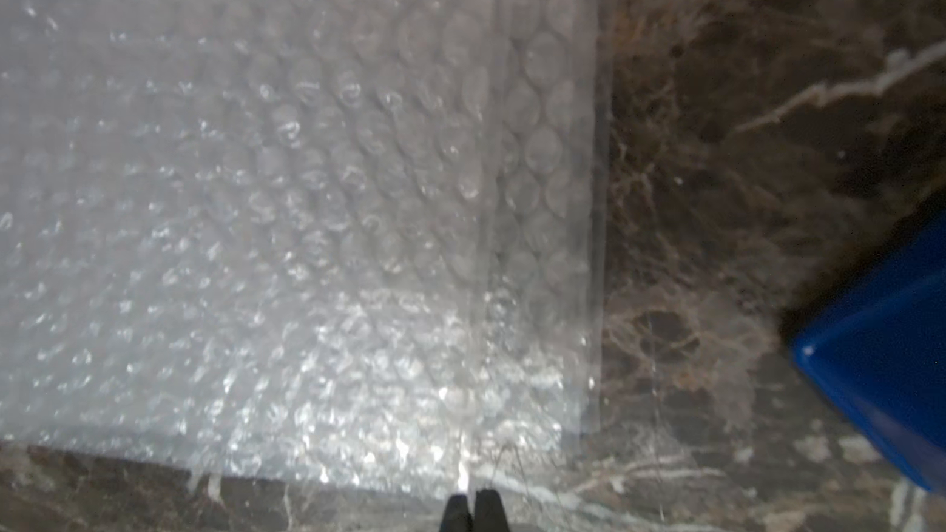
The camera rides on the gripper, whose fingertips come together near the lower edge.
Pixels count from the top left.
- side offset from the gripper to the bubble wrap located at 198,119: 7.5 cm left
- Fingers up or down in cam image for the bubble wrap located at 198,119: up
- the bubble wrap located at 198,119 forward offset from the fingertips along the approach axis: 5.3 cm
